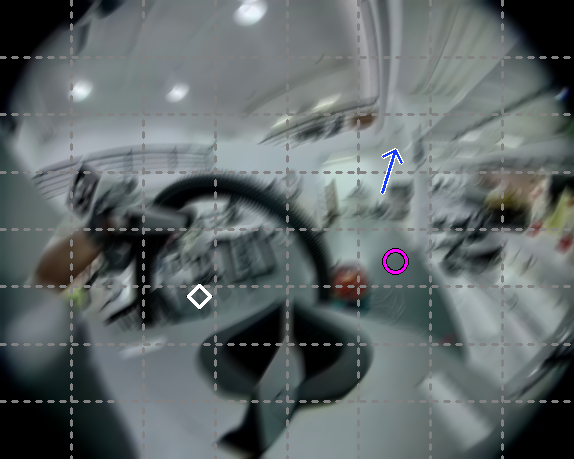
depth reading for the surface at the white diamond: 5 ft
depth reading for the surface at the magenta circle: 5 ft
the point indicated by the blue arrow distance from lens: 12 ft
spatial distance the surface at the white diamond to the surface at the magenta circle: 9 ft
